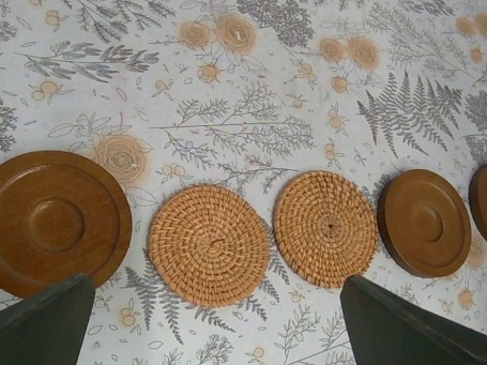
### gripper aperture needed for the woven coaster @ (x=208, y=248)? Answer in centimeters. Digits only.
9.8

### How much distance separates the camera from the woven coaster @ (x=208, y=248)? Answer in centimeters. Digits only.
33.0

